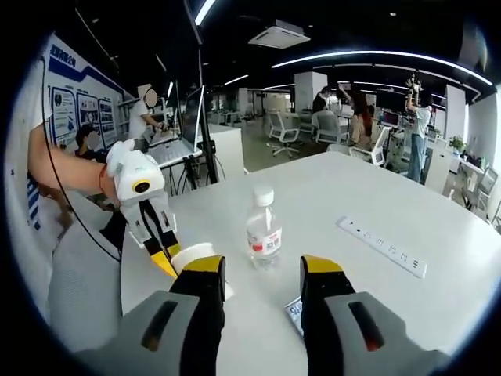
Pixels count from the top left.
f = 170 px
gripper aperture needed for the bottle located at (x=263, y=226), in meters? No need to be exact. Approx. 0.06 m.
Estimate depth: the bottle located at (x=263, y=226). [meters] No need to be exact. Approx. 0.25 m.
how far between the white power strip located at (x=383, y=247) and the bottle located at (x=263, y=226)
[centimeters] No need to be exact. Approx. 32 cm.
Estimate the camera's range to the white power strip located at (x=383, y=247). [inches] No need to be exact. Approx. 12 in.
